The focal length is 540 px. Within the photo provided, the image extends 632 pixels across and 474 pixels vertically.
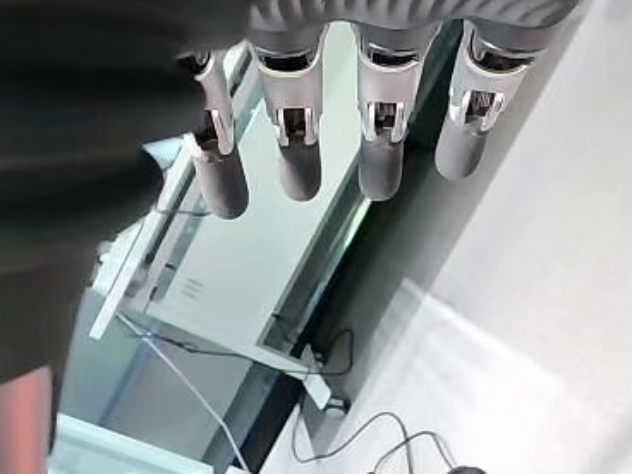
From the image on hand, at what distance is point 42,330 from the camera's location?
6.8 centimetres

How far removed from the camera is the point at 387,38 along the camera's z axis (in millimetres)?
141

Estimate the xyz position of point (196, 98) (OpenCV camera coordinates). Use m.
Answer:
(-0.015, -0.018, 0.077)

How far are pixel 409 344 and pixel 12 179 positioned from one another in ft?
5.016

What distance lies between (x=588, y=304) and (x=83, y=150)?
109.4 cm

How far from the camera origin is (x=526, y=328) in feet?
3.726

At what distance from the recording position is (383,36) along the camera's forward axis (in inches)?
5.60

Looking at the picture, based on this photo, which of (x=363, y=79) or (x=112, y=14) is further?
(x=363, y=79)

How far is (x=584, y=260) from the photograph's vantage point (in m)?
1.074

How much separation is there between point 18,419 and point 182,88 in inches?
1.85

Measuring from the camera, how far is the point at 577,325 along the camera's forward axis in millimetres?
1003

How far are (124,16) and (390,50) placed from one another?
97mm

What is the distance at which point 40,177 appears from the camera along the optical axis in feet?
0.209

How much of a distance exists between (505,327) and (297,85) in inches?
45.04

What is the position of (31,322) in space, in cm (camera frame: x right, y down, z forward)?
(-3.4, 1.0, 6.7)

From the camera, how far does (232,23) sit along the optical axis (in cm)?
7.5

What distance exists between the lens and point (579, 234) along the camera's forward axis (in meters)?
1.131

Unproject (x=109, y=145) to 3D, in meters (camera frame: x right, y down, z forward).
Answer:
(-0.024, -0.010, 0.067)

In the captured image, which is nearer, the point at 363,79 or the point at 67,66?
the point at 67,66
